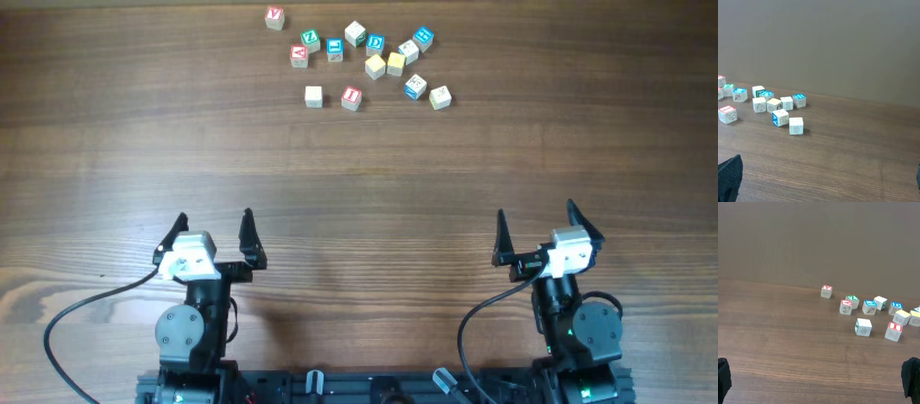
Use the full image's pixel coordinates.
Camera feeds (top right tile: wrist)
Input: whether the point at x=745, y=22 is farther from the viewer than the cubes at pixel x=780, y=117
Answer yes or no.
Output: Yes.
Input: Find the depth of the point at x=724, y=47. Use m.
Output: That's 0.644 m.
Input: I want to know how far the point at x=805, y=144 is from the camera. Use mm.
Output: It's 394 mm away.
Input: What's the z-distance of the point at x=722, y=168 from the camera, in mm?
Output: Maybe 81 mm.
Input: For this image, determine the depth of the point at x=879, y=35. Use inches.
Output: The point at x=879, y=35 sits about 21.1 in away.
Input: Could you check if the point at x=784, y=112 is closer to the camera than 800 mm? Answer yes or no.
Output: Yes.
